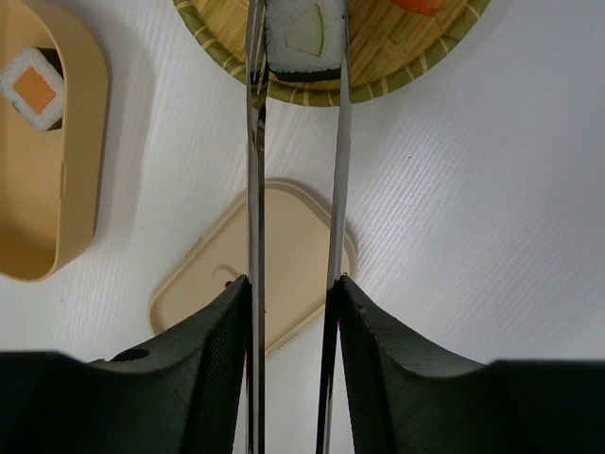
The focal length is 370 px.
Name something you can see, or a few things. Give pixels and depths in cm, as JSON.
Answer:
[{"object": "round woven yellow plate", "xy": [406, 43], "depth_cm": 19.2}]

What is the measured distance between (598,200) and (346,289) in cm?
19.3

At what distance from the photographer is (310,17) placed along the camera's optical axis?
17.8 cm

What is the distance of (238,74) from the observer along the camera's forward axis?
20.6cm

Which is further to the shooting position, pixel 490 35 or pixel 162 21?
pixel 162 21

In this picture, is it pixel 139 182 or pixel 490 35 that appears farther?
pixel 139 182

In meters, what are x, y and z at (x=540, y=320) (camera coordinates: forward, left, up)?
(0.257, -0.167, -0.063)

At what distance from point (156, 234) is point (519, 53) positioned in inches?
10.42

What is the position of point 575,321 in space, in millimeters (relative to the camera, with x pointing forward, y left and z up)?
(252, -188, -63)

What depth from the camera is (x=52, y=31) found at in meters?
0.197

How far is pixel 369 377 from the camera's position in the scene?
3.05 inches

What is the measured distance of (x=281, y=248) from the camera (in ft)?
0.858

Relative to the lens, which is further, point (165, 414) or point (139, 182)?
point (139, 182)

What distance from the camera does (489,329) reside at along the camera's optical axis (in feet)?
0.874

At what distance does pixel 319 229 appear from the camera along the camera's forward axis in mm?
251

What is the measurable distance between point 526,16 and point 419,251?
0.476 ft

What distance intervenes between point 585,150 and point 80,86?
0.971 feet

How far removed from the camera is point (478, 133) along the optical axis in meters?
0.218
